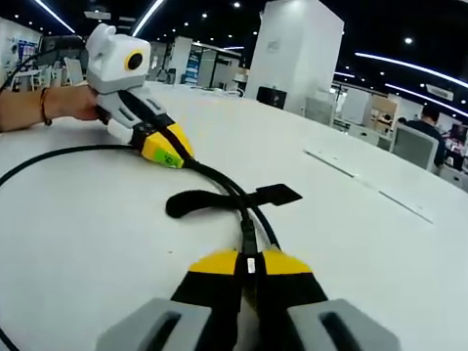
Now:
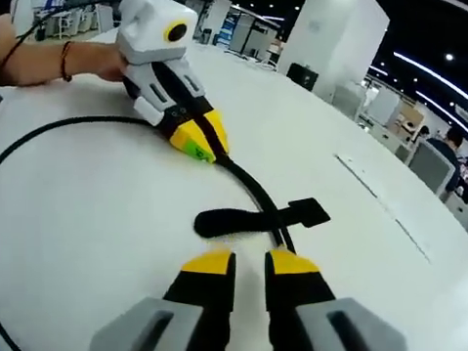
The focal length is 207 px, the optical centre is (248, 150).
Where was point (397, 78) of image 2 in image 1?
[364, 77]
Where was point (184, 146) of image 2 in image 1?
[154, 155]
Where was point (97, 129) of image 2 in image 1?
[79, 155]
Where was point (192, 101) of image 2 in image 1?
[156, 118]
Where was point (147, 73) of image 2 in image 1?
[114, 100]
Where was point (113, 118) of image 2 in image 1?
[92, 147]
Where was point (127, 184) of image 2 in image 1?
[107, 188]
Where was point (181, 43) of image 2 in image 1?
[140, 71]
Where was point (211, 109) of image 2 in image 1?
[173, 122]
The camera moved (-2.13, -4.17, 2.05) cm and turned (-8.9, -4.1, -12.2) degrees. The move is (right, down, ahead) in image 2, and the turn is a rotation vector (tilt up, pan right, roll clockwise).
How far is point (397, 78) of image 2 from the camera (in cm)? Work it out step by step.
In image 1: (364, 77)
Lens distortion: too large to triangulate
Estimated depth: about 466.3 cm
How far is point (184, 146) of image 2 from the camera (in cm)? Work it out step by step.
In image 1: (154, 155)
Lens distortion: too large to triangulate
Estimated depth: about 19.3 cm
